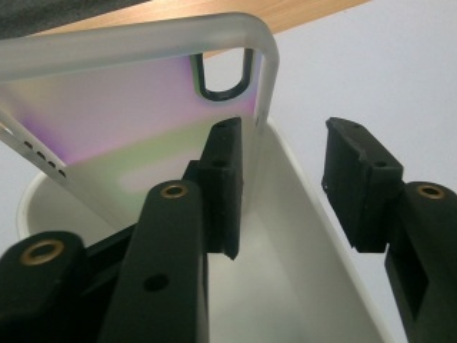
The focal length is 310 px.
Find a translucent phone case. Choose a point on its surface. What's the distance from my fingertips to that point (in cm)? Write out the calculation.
Where the fingertips would meet: at (278, 158), depth ≈ 10.8 cm
Translucent phone case: at (94, 99), depth ≈ 8.8 cm
Forward = object depth − fingertip depth = 8.8 − 10.8 = -2.0 cm
Right of the fingertips ≈ -5.3 cm
Down from the fingertips ≈ -1.6 cm
Distance = √(forward² + right² + down²) = √((-2.0)² + (-5.3)² + (-1.6)²) = 5.9 cm
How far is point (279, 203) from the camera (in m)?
0.162
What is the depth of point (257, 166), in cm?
16.1
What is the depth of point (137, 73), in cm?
8.6
